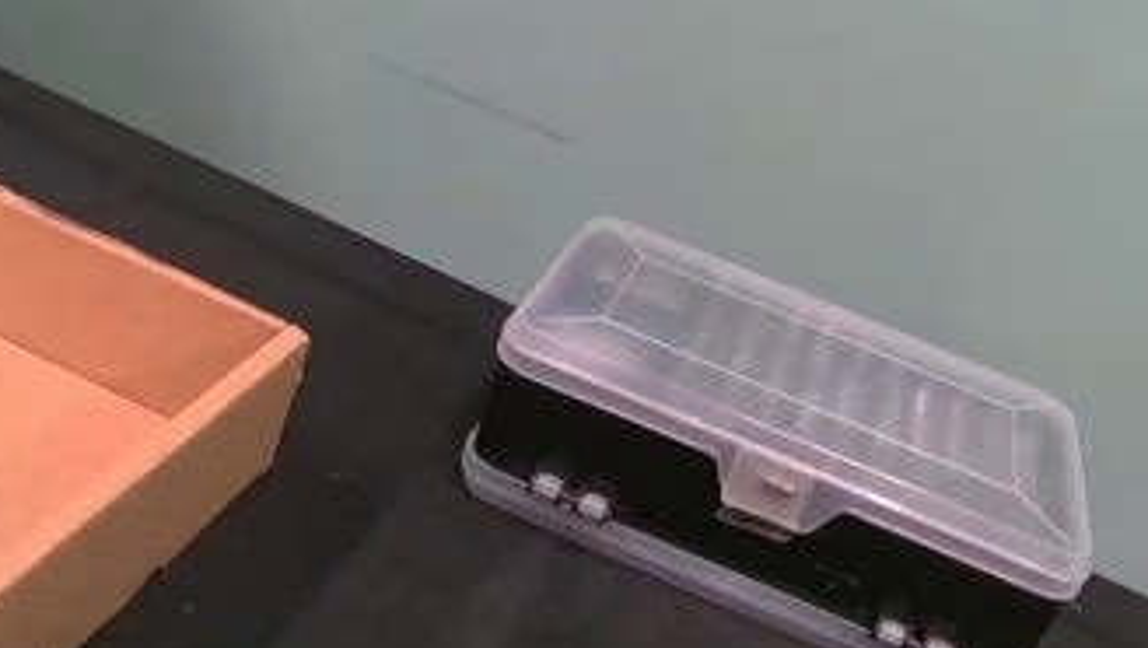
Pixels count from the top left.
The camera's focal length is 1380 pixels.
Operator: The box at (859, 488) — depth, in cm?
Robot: 33 cm
